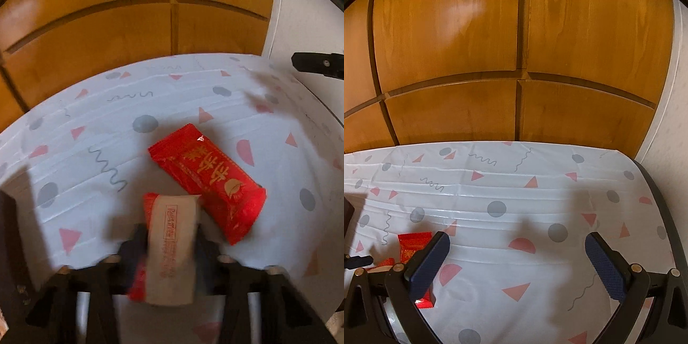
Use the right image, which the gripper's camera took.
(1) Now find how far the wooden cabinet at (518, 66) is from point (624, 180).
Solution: I get 34.1 centimeters.
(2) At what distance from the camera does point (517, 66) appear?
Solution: Roughly 29.3 centimeters.
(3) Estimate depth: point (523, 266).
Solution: It's 18.9 centimeters away.
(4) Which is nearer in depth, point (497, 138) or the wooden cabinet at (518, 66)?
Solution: The wooden cabinet at (518, 66), by the look of it.
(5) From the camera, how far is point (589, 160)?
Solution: 35.6 centimeters from the camera.
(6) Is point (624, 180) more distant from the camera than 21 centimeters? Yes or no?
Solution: Yes
